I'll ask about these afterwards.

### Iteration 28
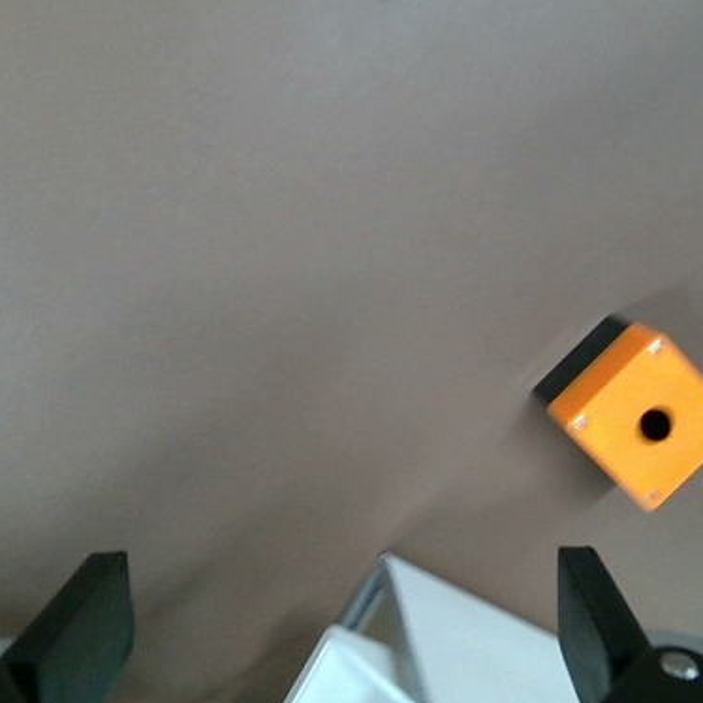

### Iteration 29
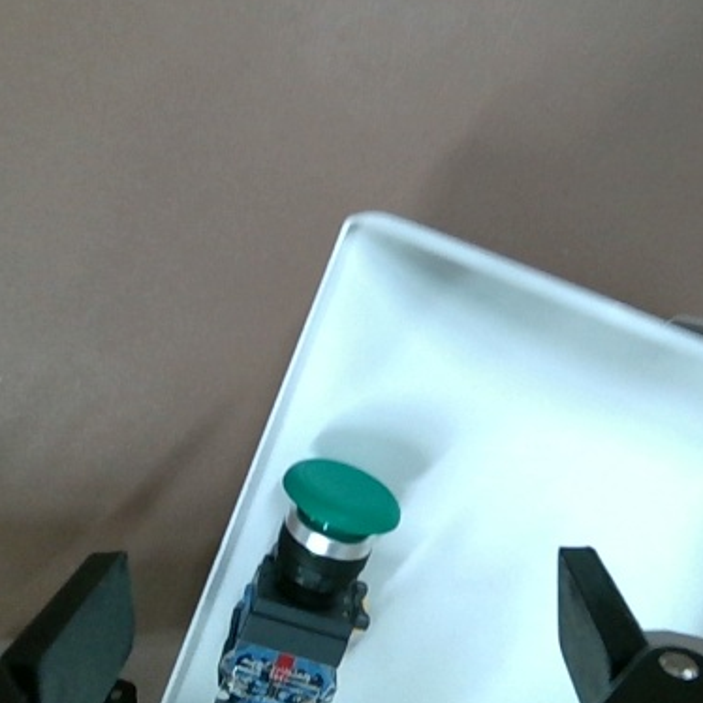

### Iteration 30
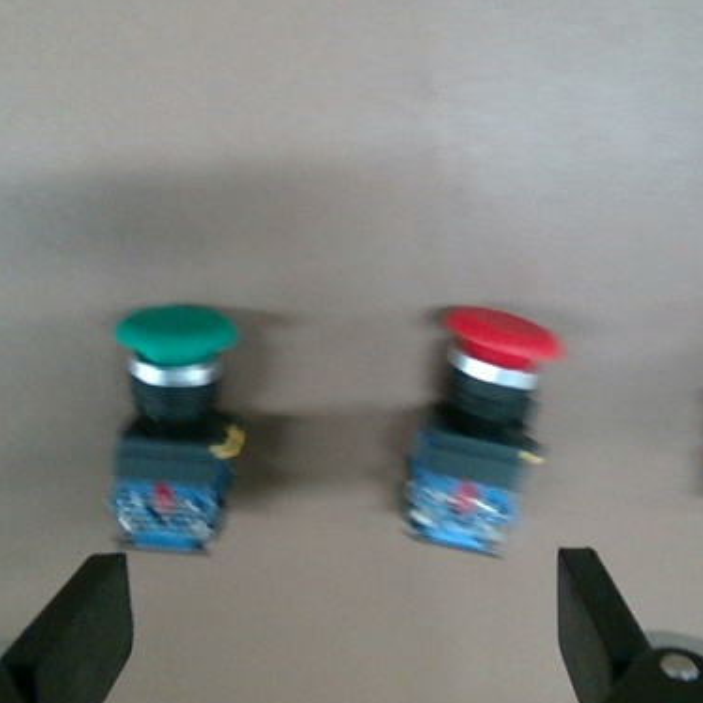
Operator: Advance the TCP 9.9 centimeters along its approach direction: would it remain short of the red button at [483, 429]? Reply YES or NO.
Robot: NO
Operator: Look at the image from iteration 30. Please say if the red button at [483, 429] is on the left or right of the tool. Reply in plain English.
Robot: I'm going with right.
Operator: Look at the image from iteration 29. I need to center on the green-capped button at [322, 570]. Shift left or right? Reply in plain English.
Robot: From what I can see, left.
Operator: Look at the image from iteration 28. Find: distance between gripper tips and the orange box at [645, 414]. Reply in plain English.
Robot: 29 centimeters, roughly.
